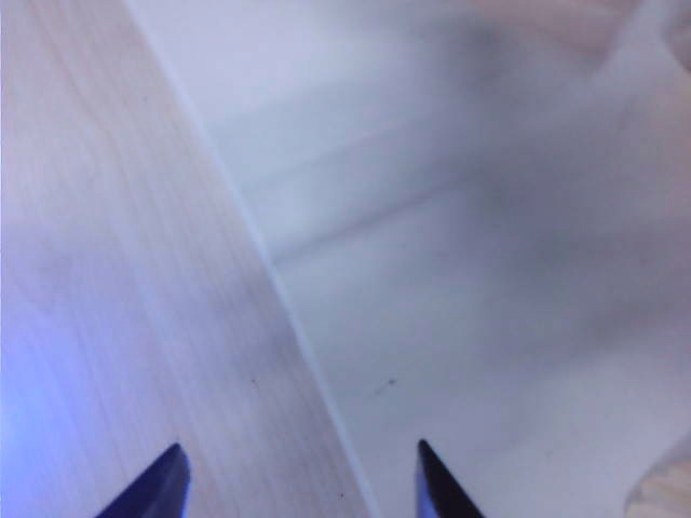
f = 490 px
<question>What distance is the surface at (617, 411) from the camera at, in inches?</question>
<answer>7.4 in</answer>
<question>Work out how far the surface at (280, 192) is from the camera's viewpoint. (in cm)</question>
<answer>20.8 cm</answer>
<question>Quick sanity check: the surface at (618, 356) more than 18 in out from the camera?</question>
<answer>no</answer>
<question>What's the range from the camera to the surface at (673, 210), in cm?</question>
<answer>22.1 cm</answer>
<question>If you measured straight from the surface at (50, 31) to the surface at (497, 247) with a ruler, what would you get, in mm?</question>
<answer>289 mm</answer>
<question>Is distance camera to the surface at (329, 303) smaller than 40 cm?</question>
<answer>yes</answer>
